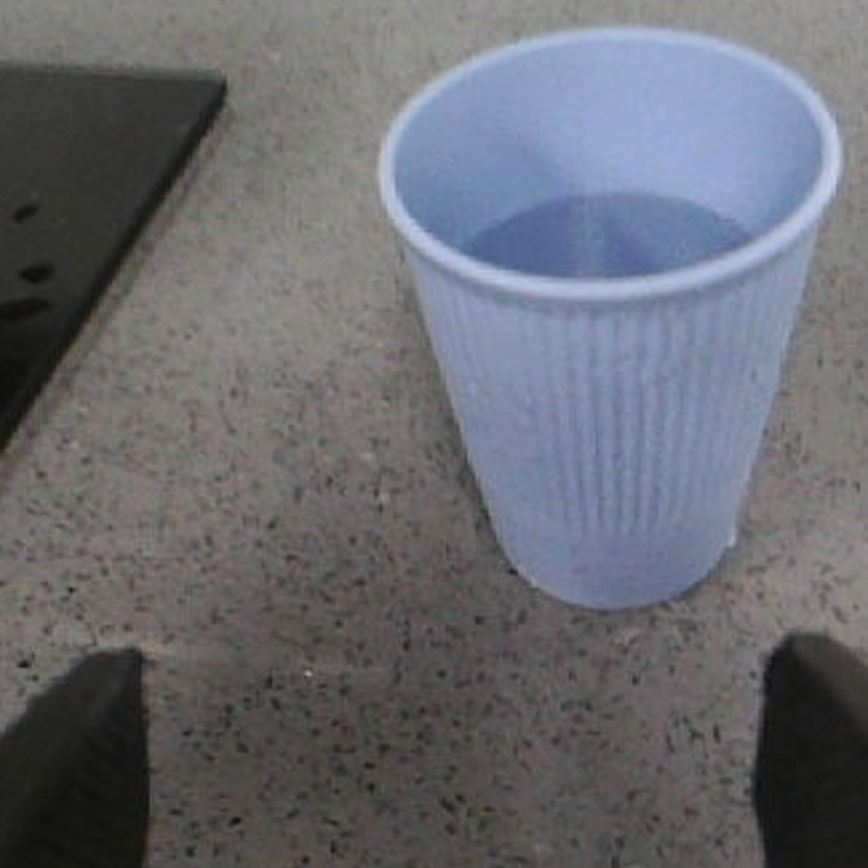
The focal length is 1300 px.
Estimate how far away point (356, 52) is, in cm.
47.5
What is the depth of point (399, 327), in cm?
36.8
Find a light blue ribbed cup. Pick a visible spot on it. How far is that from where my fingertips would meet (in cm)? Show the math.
Where the fingertips would meet: pixel (471, 738), depth ≈ 11.7 cm
Light blue ribbed cup: pixel (610, 359), depth ≈ 21.9 cm
Forward = object depth - fingertip depth = 21.9 - 11.7 = 10.2 cm
Right of the fingertips ≈ 2.4 cm
Down from the fingertips ≈ -3.6 cm
Straight-line distance = sqrt(forward^2 + right^2 + down^2) = sqrt(10.2^2 + 2.4^2 + (-3.6)^2) = 11.1 cm
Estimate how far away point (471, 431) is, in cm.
26.0
